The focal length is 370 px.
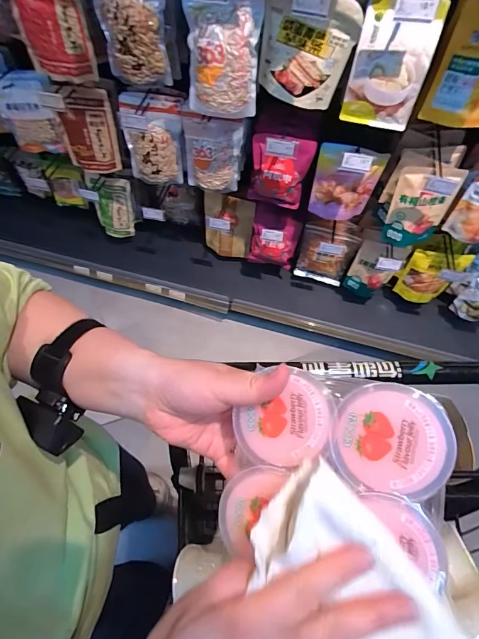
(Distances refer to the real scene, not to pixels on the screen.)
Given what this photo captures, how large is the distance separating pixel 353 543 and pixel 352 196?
1.039 metres

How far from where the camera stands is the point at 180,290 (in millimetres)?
1587

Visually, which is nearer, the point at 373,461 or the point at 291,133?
the point at 373,461

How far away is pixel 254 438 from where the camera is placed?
0.268 m

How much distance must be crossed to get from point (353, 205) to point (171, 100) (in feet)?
2.061

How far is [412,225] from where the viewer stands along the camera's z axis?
1.080 meters

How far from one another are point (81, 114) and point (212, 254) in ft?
2.377

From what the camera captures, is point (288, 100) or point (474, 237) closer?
point (288, 100)

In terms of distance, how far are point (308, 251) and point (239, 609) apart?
1.276m

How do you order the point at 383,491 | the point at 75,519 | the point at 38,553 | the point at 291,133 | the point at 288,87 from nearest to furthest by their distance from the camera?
the point at 383,491
the point at 38,553
the point at 75,519
the point at 288,87
the point at 291,133

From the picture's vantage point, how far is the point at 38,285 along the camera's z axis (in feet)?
1.228

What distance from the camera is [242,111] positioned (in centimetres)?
90.9

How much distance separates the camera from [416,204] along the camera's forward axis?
1.033m

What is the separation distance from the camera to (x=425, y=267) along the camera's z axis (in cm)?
133.1

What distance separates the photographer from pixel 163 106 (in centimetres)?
106.5

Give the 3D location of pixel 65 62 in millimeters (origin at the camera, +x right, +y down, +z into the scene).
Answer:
(-462, -684, 946)

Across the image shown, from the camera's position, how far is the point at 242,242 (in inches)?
59.18

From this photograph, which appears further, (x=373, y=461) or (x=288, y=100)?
(x=288, y=100)

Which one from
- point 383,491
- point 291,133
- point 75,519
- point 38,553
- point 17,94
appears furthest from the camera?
point 17,94

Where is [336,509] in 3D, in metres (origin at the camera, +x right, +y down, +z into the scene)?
(0.057, 0.110, 0.226)

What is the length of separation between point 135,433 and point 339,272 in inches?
39.36

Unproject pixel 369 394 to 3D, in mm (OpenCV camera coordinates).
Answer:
(84, 47, 246)

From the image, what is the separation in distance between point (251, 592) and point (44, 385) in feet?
0.767
